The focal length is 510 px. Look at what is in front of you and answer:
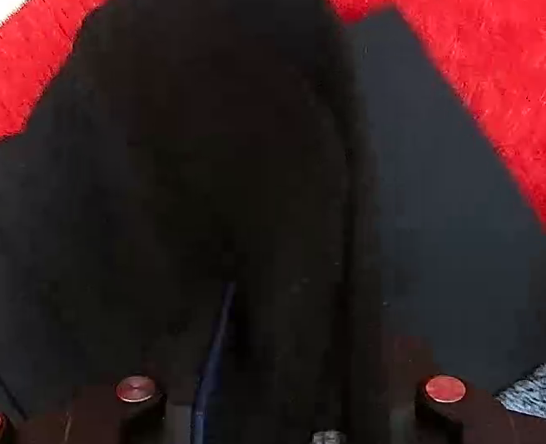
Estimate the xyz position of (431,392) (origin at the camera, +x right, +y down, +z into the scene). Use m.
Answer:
(0.026, 0.029, 0.079)

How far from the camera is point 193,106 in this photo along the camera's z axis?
0.449ft

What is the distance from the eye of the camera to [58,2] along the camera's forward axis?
240mm

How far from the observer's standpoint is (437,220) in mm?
157

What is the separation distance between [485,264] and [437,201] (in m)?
0.026

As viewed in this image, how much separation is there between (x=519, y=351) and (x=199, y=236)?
0.345ft

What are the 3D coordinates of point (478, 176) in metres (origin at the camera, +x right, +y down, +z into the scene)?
(0.067, -0.014, 0.159)

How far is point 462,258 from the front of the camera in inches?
6.07

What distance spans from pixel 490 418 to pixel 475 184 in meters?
0.102

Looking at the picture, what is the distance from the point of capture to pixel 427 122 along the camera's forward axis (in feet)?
0.537

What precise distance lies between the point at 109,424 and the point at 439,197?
0.403ft

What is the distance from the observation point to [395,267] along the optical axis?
155 mm

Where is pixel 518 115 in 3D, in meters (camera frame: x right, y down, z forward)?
(0.099, -0.041, 0.187)

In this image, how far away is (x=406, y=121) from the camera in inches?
6.46

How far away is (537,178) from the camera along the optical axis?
18.4 cm

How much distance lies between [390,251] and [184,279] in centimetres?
6.4

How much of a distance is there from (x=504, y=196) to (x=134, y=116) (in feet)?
0.390

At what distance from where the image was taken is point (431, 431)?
75 millimetres
